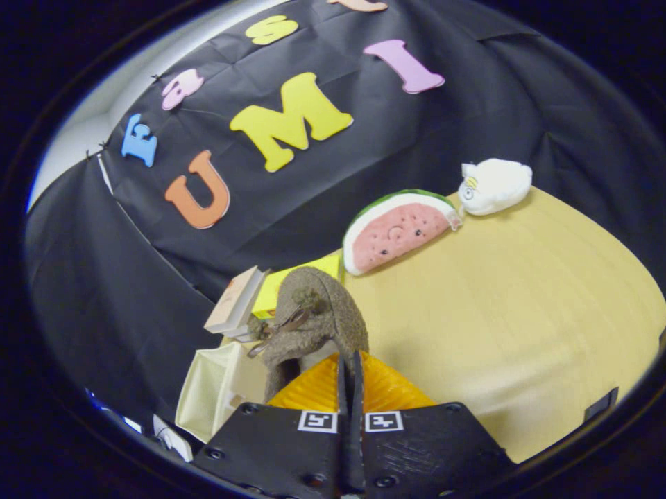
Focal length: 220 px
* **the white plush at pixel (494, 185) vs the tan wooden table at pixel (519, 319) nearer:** The tan wooden table.
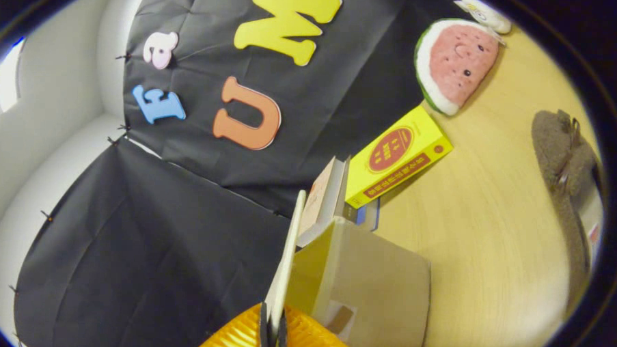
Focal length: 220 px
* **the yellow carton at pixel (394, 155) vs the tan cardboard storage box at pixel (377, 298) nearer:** The tan cardboard storage box.
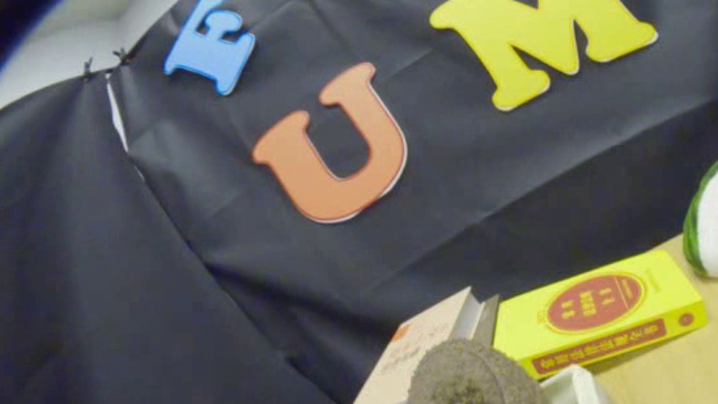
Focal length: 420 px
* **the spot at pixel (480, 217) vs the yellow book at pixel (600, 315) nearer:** The yellow book at pixel (600, 315).
